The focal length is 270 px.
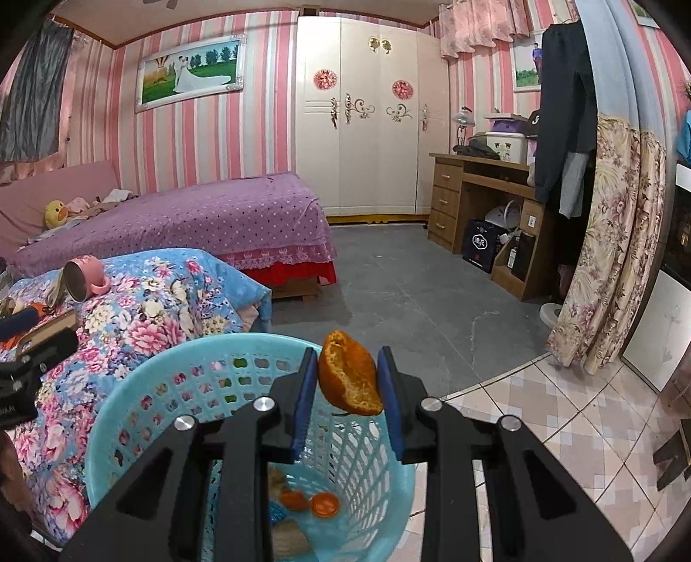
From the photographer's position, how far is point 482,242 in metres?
1.628

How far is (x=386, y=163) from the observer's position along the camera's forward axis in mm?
2379

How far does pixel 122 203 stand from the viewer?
1.917m

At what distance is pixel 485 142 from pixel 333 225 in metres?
1.569

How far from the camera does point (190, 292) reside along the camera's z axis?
0.387 metres

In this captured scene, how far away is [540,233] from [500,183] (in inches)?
15.38

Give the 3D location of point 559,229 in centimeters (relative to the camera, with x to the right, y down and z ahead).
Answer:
(114.6, -27.9, 108.7)

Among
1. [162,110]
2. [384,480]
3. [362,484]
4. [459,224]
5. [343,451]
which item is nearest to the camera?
[384,480]

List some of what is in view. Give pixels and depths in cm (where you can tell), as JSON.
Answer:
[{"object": "floral curtain", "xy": [607, 259]}, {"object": "purple bed", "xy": [193, 216], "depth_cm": 94.1}, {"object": "wooden desk", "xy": [485, 194], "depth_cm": 168.7}]

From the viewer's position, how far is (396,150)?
2341 mm

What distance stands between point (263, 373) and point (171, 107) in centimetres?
325.0

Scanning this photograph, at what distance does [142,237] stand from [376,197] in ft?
6.838

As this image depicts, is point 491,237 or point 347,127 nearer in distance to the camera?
point 491,237

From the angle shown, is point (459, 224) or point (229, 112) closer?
point (459, 224)

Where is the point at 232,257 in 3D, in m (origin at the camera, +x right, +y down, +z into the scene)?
(-0.456, -0.096, 1.013)

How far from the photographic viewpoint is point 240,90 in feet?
7.219

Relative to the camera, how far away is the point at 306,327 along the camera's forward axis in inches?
43.02

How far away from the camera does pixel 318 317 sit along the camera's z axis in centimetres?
116.1
